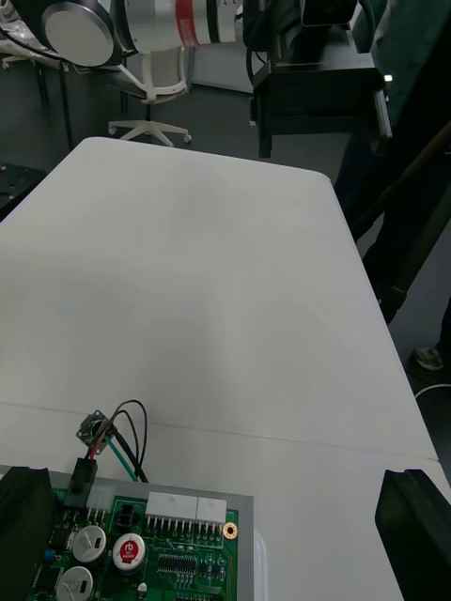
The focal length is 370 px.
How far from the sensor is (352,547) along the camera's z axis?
36.4 cm

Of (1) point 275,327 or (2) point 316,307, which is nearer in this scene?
(1) point 275,327

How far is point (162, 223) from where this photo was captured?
30.35 inches

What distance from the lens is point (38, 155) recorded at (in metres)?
2.639

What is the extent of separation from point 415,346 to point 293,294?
129.5 centimetres

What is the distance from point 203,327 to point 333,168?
10.144 ft

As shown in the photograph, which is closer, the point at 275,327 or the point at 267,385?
the point at 267,385

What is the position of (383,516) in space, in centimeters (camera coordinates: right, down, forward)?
(4.3, 5.7, 9.7)

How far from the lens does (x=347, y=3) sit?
0.324 metres

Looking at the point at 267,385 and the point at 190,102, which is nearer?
the point at 267,385

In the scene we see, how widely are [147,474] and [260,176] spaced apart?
858 mm

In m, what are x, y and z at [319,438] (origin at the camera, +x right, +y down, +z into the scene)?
(0.122, 0.168, 0.451)

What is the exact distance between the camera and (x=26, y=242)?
0.662 metres

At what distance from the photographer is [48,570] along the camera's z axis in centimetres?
20.4

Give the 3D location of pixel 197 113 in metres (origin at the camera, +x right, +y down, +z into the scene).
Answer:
(-0.235, -1.979, 3.854)

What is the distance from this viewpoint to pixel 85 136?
3.116 metres

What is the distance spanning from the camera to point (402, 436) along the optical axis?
47.0 centimetres

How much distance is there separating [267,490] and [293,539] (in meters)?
0.051

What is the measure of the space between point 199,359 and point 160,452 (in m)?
0.144

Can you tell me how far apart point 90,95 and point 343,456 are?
14.850ft

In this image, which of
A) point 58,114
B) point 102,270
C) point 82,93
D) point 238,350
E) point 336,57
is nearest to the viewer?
point 336,57

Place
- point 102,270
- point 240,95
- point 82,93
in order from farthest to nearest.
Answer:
point 240,95 → point 82,93 → point 102,270

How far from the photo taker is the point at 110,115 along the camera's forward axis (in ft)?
11.624
